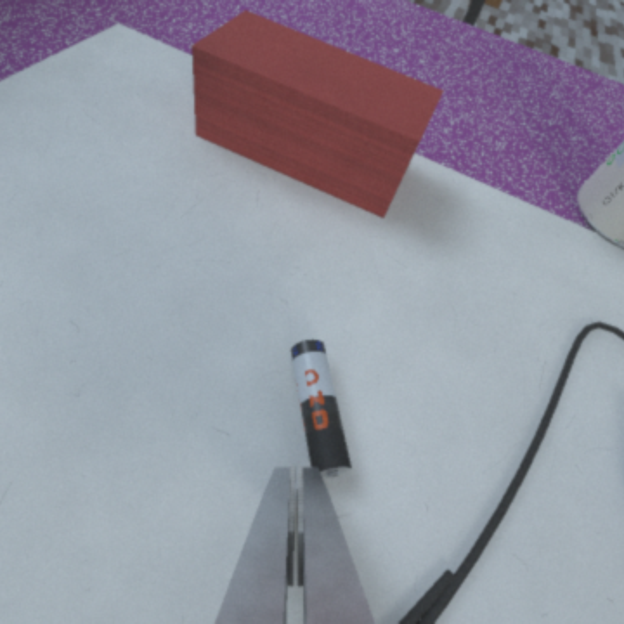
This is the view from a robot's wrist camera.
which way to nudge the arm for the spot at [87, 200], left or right Left.
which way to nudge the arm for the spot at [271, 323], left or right Left.
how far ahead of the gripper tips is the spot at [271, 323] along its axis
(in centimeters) 5 cm.
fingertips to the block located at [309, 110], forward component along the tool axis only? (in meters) 0.08 m.
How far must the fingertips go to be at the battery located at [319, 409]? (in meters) 0.03 m.
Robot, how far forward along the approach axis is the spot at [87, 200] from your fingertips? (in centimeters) 8 cm.
